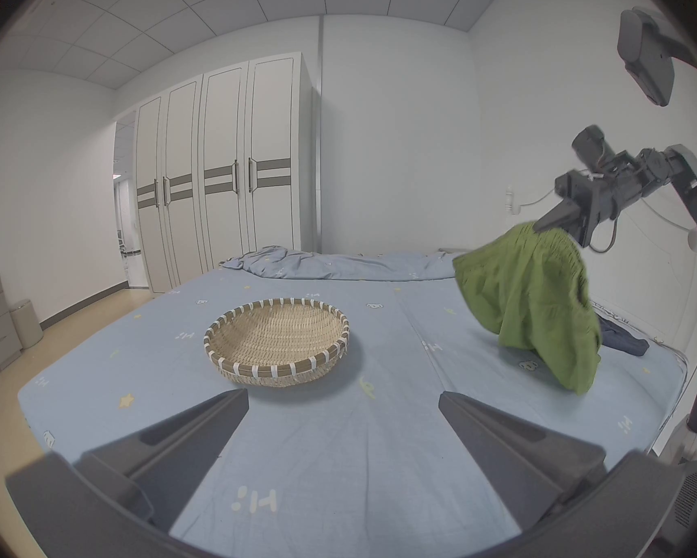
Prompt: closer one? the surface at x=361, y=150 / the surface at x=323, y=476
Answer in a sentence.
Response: The surface at x=323, y=476 is closer to the camera.

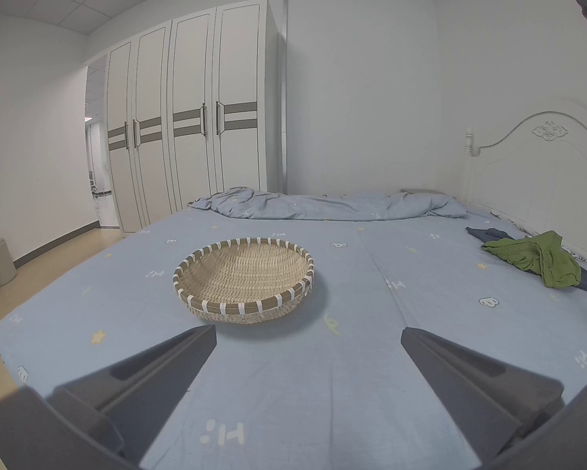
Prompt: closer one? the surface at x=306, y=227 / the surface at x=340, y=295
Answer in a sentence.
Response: The surface at x=340, y=295 is closer to the camera.

